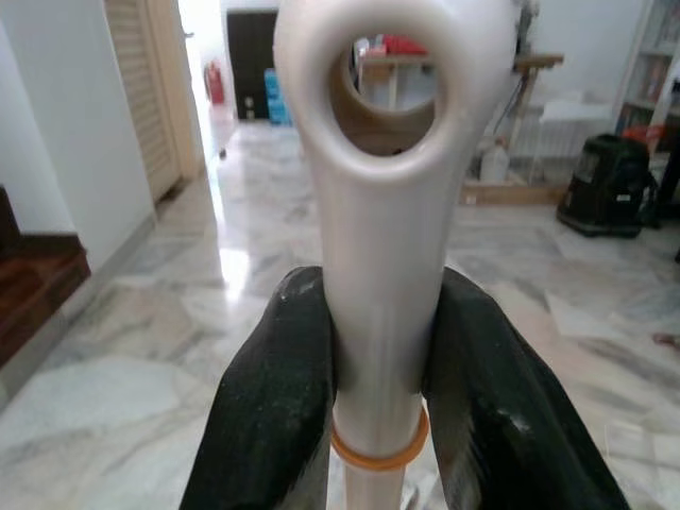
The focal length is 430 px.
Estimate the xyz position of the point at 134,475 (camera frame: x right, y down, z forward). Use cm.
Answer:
(-42.8, 45.1, 87.2)

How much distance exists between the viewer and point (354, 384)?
8.4cm

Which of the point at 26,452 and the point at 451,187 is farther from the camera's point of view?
the point at 26,452

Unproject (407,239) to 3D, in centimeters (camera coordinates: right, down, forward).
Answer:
(0.9, -0.2, 6.3)

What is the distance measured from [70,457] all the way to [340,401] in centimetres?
107.5

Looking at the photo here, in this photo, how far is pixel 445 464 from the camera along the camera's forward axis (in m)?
0.076

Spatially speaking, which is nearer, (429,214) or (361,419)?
(429,214)

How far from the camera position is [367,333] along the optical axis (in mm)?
74

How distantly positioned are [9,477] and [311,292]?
1132 mm

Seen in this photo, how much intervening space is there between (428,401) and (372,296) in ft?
0.102

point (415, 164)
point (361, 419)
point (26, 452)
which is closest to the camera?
point (415, 164)

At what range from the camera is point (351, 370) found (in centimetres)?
8.1

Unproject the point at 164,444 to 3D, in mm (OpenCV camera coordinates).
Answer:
(-392, 414, 930)

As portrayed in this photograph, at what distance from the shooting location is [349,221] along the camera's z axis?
0.063 meters

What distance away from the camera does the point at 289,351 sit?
0.210 feet

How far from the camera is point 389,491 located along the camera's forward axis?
113 mm

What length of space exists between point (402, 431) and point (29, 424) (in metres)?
1.196

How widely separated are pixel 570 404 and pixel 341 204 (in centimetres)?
4.3

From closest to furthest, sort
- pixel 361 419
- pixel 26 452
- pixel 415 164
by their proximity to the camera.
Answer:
pixel 415 164 → pixel 361 419 → pixel 26 452

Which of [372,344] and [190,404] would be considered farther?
[190,404]

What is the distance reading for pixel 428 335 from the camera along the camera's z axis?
79mm

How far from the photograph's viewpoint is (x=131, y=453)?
35.95 inches

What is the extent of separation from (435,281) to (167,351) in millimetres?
1259
